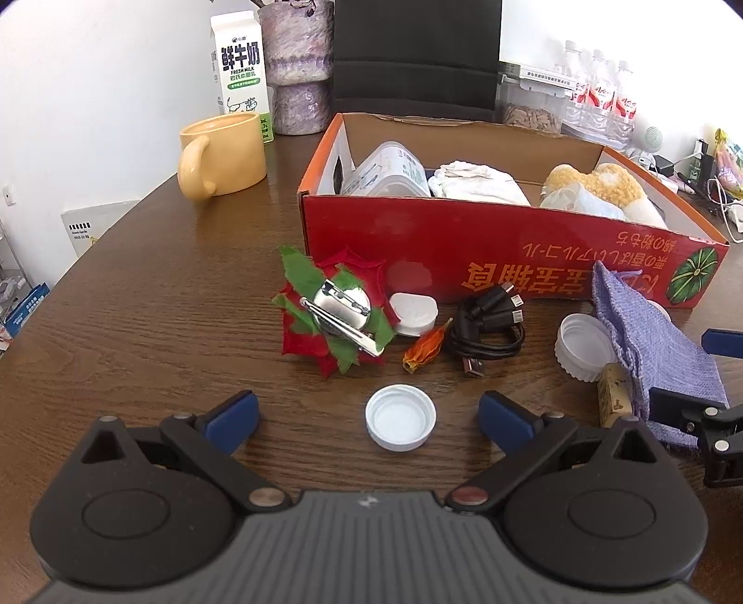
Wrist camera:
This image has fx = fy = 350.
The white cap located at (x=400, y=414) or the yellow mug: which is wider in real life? the yellow mug
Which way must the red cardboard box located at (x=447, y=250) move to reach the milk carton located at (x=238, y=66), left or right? left
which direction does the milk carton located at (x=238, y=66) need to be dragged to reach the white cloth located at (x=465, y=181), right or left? right
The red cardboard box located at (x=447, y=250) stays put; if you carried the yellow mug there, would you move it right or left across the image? right
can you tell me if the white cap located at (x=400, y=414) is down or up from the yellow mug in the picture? down
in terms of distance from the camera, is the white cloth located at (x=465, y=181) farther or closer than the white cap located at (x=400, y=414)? farther
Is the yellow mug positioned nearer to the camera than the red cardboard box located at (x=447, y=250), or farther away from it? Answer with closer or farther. farther
